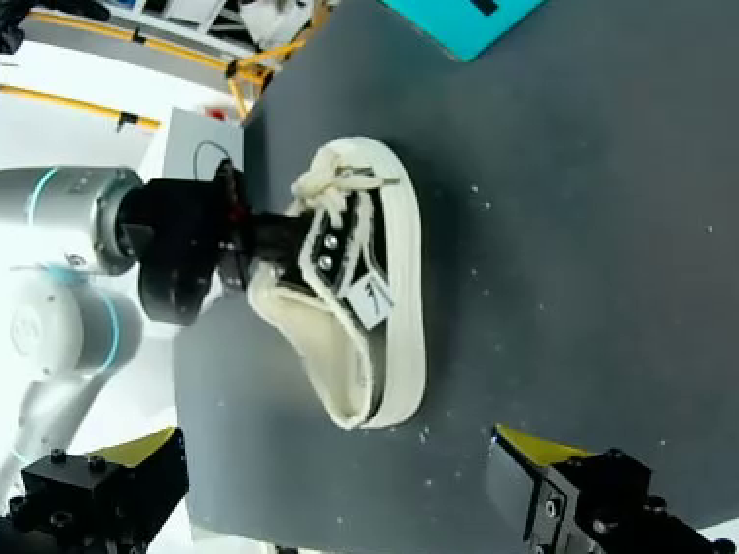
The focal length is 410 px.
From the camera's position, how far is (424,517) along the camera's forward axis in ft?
0.93

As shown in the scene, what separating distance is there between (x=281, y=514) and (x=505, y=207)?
411 mm

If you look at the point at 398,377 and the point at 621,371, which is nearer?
the point at 621,371

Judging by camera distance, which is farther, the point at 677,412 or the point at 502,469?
the point at 677,412

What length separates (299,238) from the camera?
1.013ft

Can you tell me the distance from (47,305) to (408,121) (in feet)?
1.21

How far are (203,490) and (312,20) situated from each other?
225.3 cm

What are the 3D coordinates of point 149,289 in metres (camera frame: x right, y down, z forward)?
(-0.148, 0.008, 0.251)

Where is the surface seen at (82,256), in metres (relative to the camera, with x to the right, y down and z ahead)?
(-0.228, -0.019, 0.273)

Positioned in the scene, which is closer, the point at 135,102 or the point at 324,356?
the point at 324,356

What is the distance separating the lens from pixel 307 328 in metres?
0.33

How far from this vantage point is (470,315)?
29.2 cm

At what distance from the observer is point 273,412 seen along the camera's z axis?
18.29 inches

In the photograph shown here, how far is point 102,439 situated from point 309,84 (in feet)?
4.80

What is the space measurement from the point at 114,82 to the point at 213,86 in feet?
1.95

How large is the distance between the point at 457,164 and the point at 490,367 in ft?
0.53

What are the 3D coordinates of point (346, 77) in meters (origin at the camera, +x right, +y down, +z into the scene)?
(-0.026, -0.247, 0.467)

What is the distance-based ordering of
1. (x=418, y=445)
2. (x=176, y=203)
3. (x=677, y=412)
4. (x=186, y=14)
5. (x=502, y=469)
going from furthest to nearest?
(x=186, y=14) → (x=418, y=445) → (x=176, y=203) → (x=677, y=412) → (x=502, y=469)

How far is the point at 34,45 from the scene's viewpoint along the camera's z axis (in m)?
1.39

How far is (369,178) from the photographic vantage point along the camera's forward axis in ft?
1.04

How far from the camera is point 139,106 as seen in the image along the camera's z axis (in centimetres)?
197.5

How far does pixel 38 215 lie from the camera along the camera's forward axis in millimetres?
259

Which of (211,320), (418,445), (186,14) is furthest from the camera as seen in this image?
(186,14)
